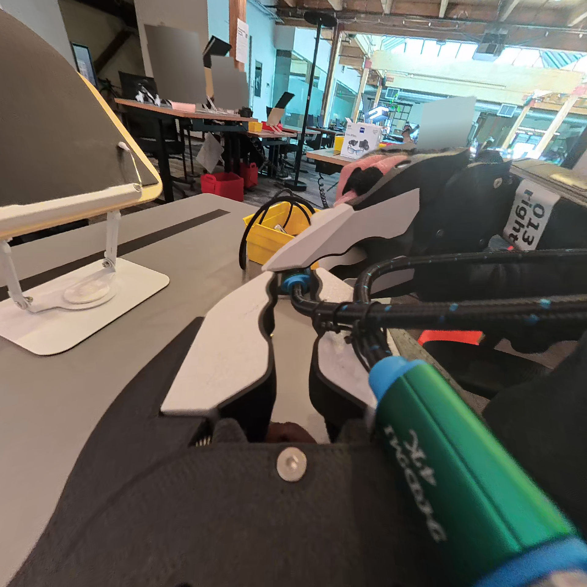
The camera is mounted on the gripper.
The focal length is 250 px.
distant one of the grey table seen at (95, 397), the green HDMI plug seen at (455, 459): The grey table.
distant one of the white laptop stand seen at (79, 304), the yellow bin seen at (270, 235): The yellow bin.
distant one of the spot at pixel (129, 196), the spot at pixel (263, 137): The spot at pixel (263, 137).
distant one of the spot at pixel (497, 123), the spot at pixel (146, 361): The spot at pixel (497, 123).
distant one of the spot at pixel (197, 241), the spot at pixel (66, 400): The spot at pixel (197, 241).
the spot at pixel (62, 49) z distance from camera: 494.4 cm.
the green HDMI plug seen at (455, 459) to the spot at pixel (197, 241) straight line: 68.3 cm.
